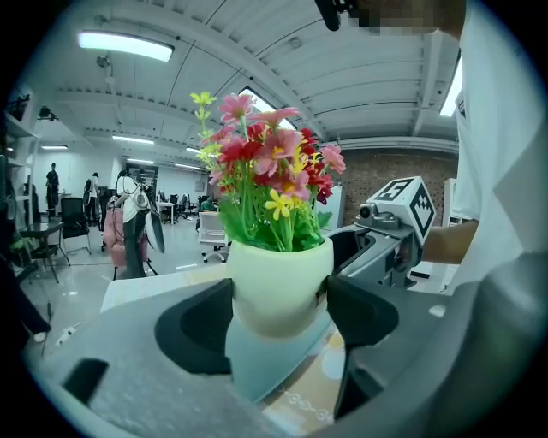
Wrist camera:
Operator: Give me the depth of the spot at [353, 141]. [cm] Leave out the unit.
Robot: 220
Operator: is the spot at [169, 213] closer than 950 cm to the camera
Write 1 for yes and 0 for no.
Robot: 1
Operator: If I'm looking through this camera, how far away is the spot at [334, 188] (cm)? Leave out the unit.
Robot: 231
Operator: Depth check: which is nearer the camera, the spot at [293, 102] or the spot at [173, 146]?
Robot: spot at [293, 102]
